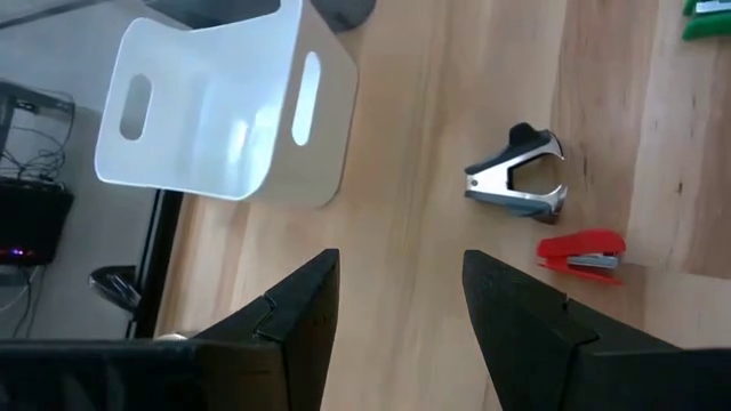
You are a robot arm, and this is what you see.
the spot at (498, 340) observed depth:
0.083m
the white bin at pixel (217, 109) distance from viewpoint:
0.355m
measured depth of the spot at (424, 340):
0.231m
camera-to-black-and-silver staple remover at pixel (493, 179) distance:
0.209m
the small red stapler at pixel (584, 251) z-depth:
0.183m
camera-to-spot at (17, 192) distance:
2.052m
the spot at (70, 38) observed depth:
2.625m
